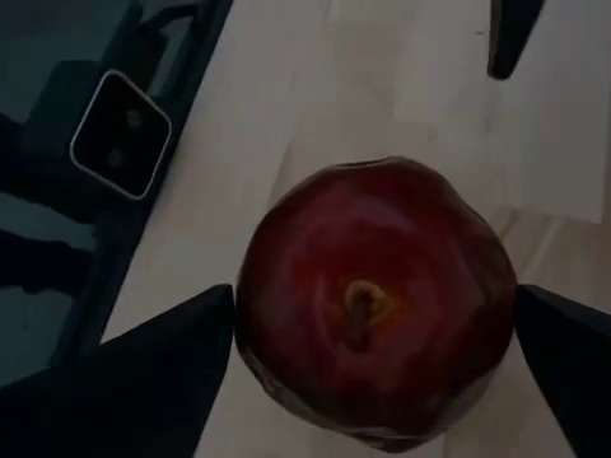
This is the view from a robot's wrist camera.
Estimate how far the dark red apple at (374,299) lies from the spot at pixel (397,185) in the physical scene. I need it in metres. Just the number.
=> 0.027
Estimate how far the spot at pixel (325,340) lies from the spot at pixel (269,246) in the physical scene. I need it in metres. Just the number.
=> 0.026
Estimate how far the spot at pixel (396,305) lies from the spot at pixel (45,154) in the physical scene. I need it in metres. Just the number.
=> 0.143
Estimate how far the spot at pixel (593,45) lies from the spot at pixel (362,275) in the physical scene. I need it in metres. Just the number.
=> 0.181
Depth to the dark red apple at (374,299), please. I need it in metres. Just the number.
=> 0.087
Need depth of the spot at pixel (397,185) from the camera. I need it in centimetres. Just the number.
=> 9.5
